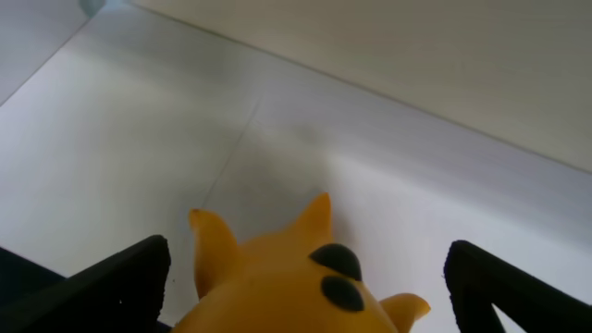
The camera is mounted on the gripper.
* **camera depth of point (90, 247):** 7 in
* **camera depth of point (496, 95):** 7 in
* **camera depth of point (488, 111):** 8 in
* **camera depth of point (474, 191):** 8 in
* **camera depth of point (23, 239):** 7 in
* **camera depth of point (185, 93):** 9 in
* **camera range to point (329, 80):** 9 in
